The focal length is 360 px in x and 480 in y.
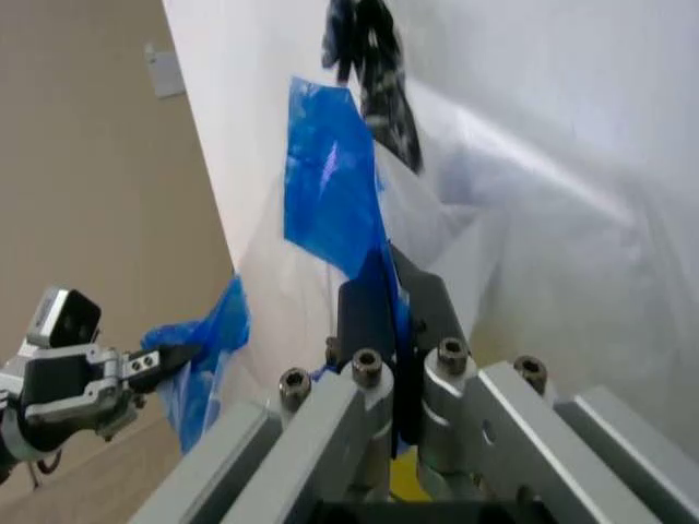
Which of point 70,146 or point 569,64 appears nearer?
point 569,64

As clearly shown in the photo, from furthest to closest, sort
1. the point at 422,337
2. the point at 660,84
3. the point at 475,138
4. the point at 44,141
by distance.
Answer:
the point at 44,141
the point at 475,138
the point at 660,84
the point at 422,337

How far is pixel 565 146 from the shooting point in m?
0.222

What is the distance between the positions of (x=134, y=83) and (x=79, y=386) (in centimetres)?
221.0

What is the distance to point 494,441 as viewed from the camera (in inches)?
3.03

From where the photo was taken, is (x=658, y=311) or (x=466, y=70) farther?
(x=466, y=70)

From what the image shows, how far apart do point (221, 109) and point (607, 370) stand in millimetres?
764

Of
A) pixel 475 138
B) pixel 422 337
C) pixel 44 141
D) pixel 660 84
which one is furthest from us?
pixel 44 141

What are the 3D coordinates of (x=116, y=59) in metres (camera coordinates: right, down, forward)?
(-1.313, -0.878, 1.980)

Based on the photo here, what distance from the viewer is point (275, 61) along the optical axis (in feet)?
1.708

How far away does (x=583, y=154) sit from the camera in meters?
0.216

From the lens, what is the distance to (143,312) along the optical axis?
6.821ft

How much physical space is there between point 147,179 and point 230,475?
2.345m

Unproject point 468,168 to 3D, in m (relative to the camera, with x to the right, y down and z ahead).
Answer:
(0.092, -0.055, 0.269)

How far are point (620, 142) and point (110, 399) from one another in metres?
0.374

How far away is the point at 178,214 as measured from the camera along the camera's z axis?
2.147 metres

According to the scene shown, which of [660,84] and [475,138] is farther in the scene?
[475,138]

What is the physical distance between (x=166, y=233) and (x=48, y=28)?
3.186 feet

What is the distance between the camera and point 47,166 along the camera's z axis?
185.2 cm

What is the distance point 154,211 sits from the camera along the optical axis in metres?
2.086

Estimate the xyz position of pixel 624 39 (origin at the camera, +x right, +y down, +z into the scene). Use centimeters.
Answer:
(15.4, -9.4, 19.5)

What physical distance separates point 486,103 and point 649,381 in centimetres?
16.6

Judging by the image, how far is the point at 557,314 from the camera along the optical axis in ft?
0.755
